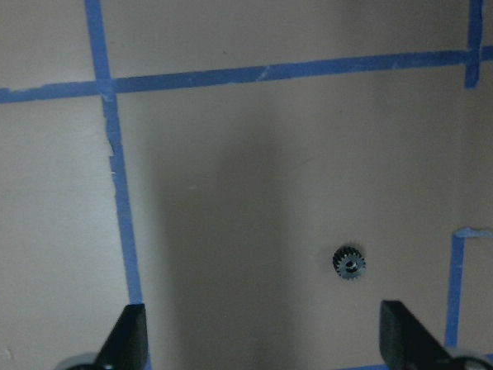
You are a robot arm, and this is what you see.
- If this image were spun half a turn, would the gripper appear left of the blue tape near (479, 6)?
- no
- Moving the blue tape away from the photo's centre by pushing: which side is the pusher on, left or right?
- left
